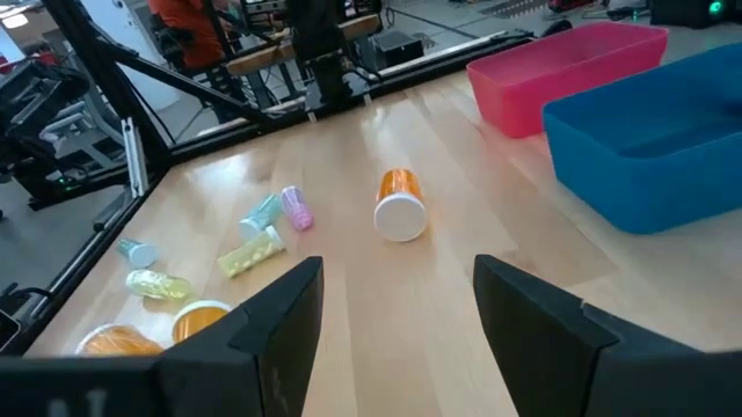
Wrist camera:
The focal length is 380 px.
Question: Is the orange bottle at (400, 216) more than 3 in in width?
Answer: no

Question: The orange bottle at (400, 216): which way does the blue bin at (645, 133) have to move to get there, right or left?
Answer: left

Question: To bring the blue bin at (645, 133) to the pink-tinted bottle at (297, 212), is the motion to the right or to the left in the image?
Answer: left

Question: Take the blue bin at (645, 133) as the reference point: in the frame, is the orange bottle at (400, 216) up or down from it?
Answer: down

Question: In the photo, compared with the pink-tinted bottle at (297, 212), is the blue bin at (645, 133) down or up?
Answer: up

